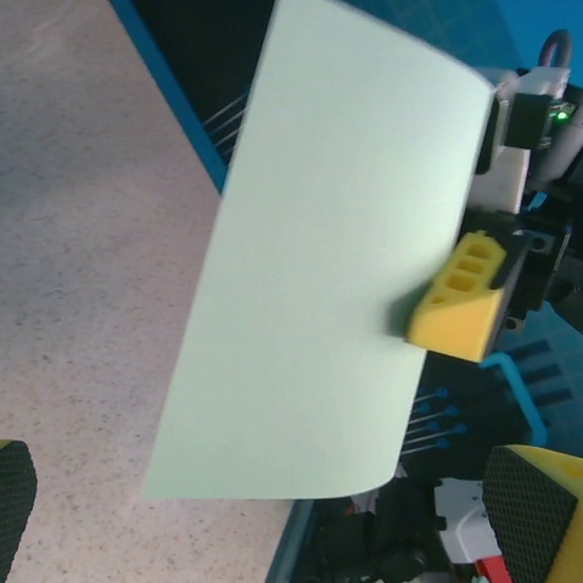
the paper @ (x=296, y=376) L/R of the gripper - Right.
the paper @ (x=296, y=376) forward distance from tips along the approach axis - 8 centimeters.
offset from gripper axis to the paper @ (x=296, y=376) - Right: 1 centimeter / down: 4 centimeters.
